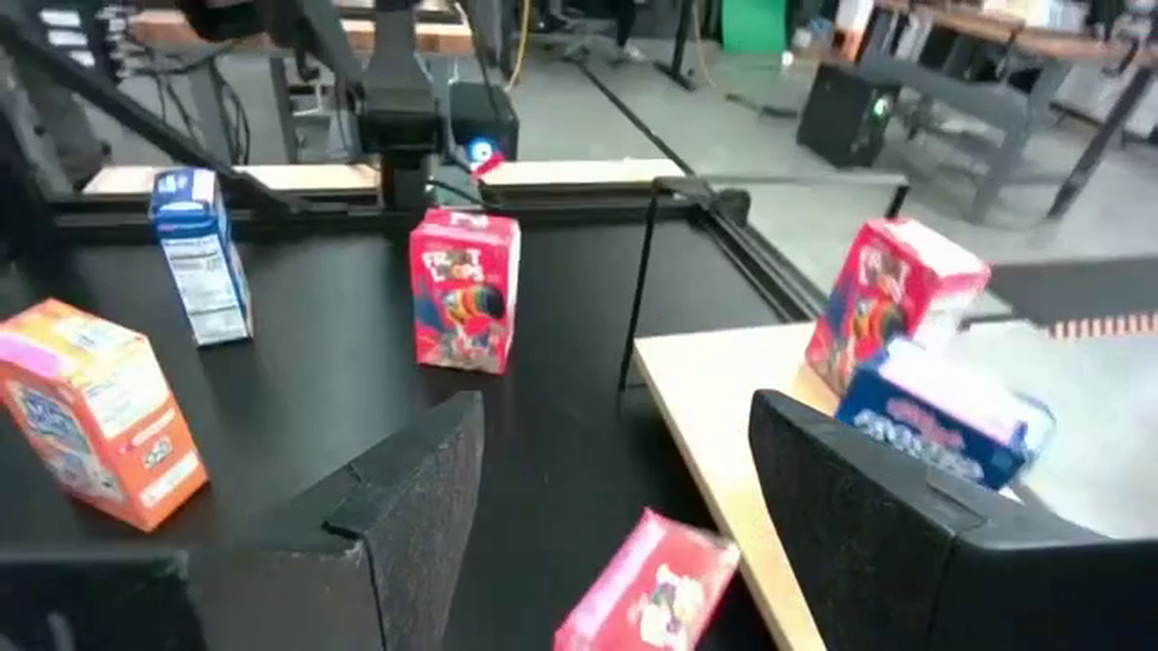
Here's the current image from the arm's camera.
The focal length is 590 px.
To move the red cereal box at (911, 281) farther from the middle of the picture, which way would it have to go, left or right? right
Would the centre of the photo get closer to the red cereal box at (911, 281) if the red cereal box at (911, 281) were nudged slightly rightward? no
